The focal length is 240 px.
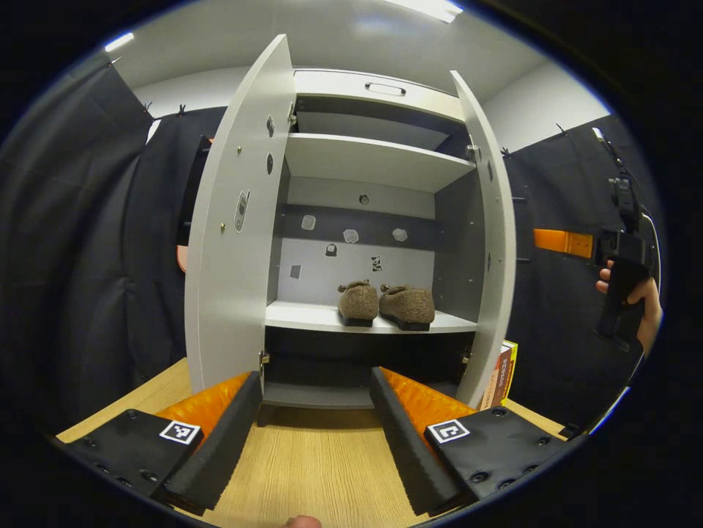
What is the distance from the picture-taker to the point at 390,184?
72.6 cm

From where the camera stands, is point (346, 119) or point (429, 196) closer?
point (346, 119)

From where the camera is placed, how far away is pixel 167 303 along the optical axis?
760 millimetres

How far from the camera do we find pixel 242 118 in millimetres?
190

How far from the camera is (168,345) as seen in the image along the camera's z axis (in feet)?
2.576

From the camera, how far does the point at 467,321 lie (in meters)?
0.567

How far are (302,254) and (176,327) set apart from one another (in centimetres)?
70.7

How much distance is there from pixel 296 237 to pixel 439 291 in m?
0.502

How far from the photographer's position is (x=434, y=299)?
30.03 inches

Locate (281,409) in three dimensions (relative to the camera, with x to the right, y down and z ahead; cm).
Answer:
(-18.6, 49.0, 54.6)

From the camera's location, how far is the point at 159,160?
0.667 meters

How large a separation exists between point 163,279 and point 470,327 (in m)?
1.102

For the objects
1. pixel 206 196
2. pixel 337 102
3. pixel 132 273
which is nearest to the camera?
pixel 206 196

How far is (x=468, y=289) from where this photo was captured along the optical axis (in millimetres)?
605

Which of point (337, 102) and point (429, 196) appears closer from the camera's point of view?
point (337, 102)

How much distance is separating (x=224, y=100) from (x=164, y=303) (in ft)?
3.815

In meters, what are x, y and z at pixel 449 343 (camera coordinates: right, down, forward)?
(0.307, 0.267, 0.632)

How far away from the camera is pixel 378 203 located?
73.6 centimetres

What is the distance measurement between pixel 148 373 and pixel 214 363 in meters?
1.013

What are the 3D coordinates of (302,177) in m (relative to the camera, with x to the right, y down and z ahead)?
(-0.143, -0.305, 0.673)

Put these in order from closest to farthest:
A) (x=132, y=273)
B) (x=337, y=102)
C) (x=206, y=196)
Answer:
(x=206, y=196)
(x=337, y=102)
(x=132, y=273)

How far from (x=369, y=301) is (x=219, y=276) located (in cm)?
29.6

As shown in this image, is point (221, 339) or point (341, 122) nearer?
point (221, 339)
